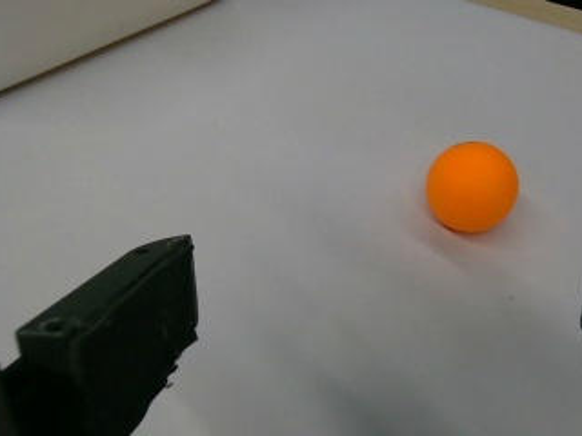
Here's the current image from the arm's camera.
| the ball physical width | 4 centimeters. |
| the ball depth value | 16 centimeters. |
